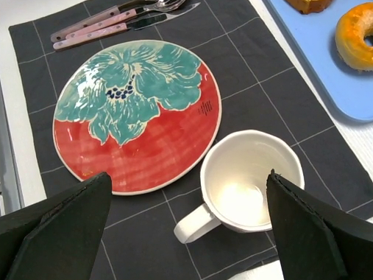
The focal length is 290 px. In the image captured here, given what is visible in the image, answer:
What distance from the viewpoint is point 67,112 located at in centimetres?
39.0

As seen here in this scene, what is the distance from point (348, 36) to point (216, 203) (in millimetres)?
265

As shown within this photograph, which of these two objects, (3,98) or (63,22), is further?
(63,22)

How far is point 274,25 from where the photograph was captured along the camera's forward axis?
421 mm

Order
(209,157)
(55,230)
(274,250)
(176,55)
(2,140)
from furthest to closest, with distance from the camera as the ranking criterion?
(2,140) > (176,55) > (274,250) > (209,157) > (55,230)

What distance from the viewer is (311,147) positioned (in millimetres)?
343

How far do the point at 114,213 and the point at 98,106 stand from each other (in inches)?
5.76

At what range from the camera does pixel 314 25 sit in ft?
1.334

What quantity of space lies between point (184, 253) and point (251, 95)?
0.215 m

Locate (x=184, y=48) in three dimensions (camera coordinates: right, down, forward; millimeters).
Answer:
(-3, -124, 395)

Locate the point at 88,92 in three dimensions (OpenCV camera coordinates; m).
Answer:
(-0.134, -0.065, 0.403)

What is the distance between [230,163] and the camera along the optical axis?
27.5cm

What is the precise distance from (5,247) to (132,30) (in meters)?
0.435

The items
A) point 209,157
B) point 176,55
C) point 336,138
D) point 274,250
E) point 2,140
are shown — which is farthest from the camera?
point 2,140

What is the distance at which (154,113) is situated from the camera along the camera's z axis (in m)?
0.384

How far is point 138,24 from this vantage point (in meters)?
0.454

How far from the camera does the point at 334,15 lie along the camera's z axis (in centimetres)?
40.8

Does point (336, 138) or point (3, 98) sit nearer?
point (336, 138)

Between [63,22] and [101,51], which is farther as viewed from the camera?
[63,22]

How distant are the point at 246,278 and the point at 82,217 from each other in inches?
9.84

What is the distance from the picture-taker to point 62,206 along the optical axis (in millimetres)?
95

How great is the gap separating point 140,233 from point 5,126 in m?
0.264

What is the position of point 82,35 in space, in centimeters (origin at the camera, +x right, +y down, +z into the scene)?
(-16.0, -16.1, 45.6)
